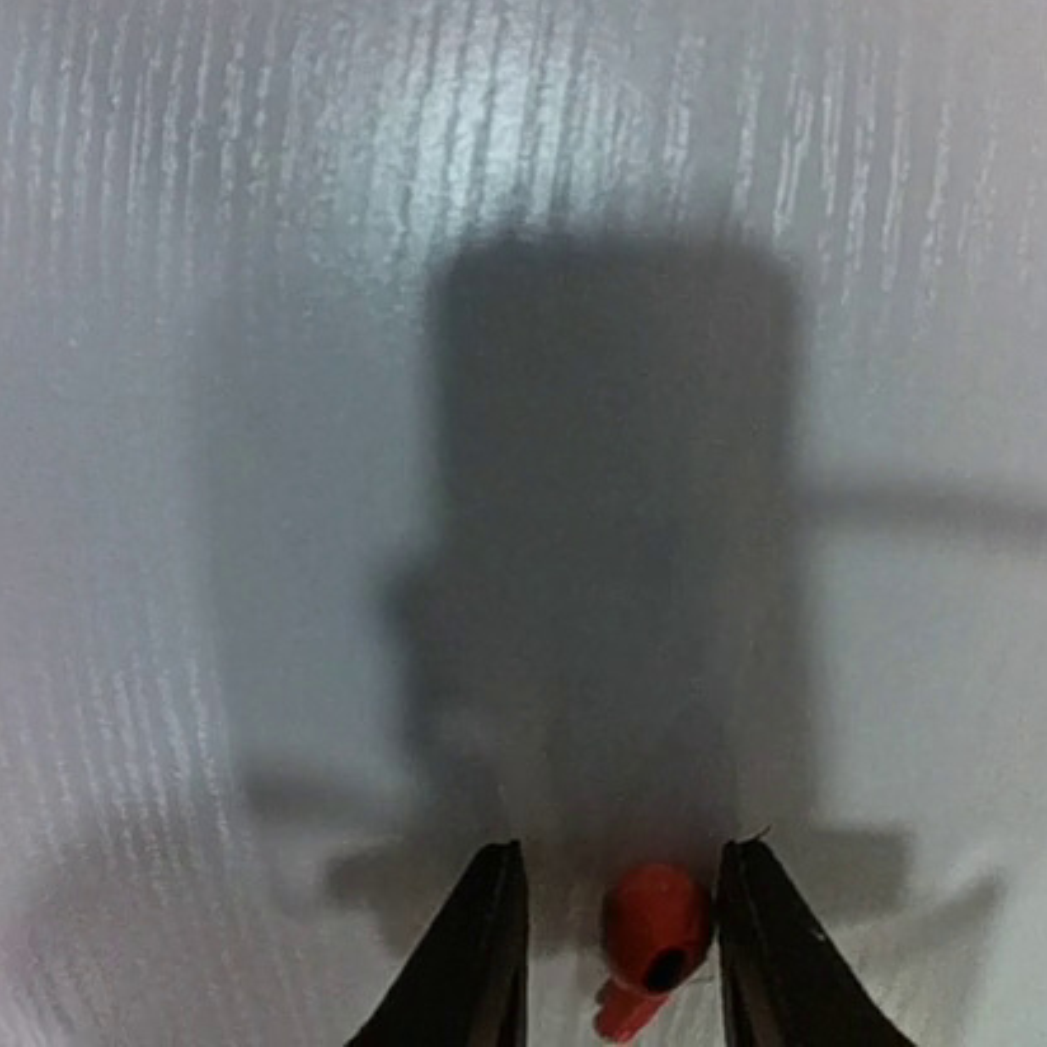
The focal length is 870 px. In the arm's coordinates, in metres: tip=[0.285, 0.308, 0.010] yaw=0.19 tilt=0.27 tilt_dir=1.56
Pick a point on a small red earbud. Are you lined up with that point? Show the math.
Small red earbud: at (654, 908)
Where the gripper would land: (621, 881)
Gap right in the image ≈ 0.003 m
Gap up in the image ≈ 0.000 m
Image right, in the arm's axes = (cos(yaw), sin(yaw)) = (cos(0.19), sin(0.19)) = (0.982, 0.189)
Image up, in the arm's axes = (-sin(yaw), cos(yaw)) = (-0.189, 0.982)
Move = gap right · image right + gap up · image up = 0.003 · (0.982, 0.189) + 0.000 · (-0.189, 0.982) = (0.003, 0.001) m
Goal = tip + move = (0.285, 0.308) + (0.003, 0.001) = (0.288, 0.309) m
Distance to move = √(0.003² + 0.001²) = 0.003 m
Lined up (within 0.02 m)? 0.003 < 0.02, so yes
